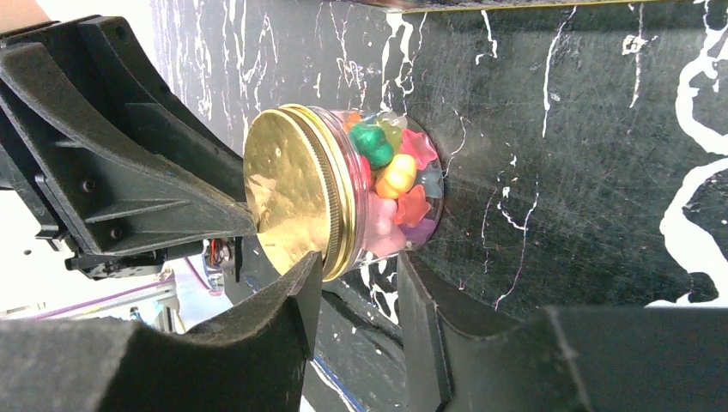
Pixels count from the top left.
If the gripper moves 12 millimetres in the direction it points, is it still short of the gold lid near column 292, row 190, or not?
Yes.
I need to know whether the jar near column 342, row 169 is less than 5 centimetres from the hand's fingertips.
Yes.
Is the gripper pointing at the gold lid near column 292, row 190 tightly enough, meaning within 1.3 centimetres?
No.
